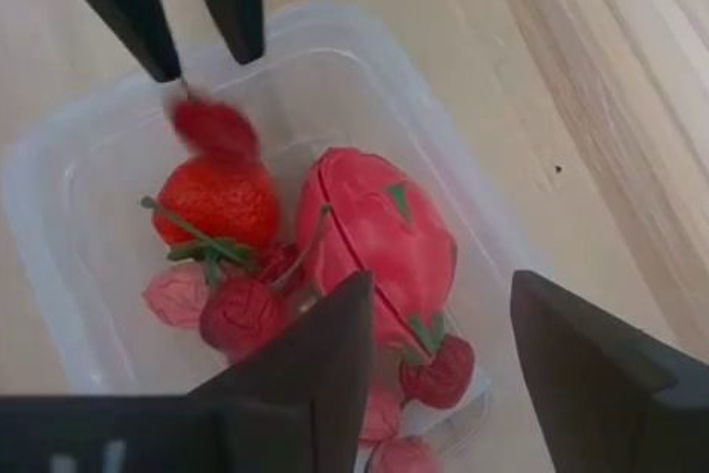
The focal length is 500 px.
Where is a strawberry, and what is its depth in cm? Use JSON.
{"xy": [435, 382], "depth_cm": 15.8}
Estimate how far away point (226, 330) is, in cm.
14.0
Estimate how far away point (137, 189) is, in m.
0.191
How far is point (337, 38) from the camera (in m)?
0.169
